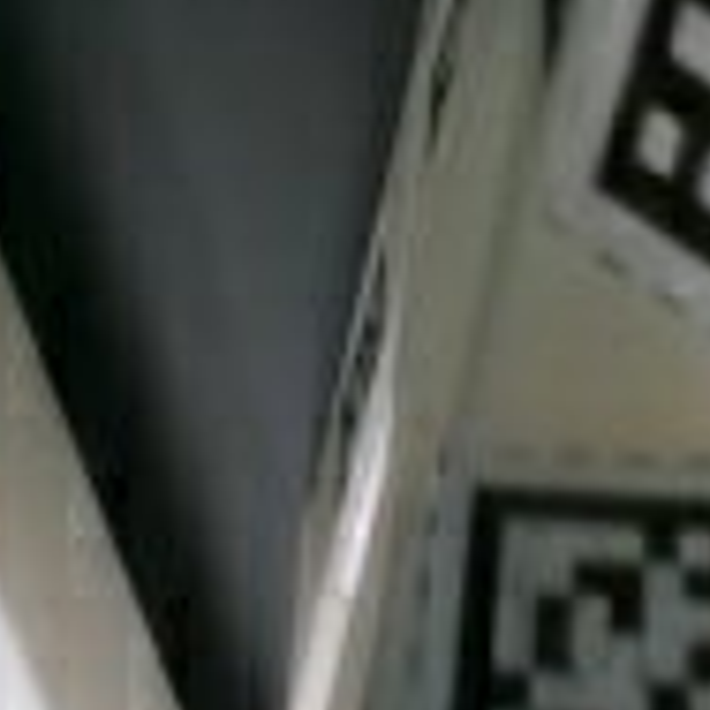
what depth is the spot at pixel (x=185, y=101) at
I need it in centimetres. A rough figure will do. 20
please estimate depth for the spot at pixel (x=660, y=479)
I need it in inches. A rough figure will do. 3
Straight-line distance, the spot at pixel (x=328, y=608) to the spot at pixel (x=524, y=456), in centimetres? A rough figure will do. 10
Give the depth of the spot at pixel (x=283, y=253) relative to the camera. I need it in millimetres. 202
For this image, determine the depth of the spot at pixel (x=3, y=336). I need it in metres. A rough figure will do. 0.20
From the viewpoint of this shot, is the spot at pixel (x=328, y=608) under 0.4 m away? yes
